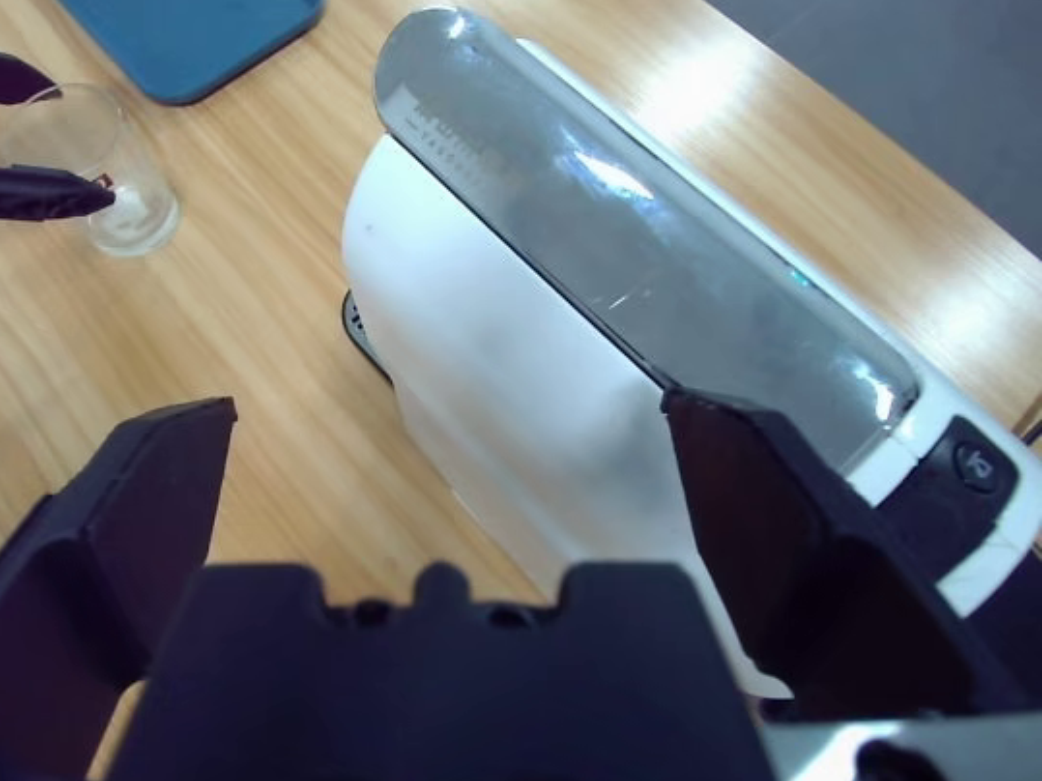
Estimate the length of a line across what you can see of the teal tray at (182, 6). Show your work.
Actual size ≈ 19.9 cm
Edge pixels: (76, 22), (318, 22)
Size in pixels = 318 − 76 = 242 px
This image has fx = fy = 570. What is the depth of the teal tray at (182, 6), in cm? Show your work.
Depth = focal length × actual size / size in pixels = 570 × 19.9 / 242 = 46.9 cm
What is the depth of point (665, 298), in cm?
14.5
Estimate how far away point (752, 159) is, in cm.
41.3
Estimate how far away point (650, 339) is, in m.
0.143
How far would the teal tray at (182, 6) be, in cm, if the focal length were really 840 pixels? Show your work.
Depth = focal length × actual size / size in pixels = 840 × 19.9 / 242 = 69.1 cm
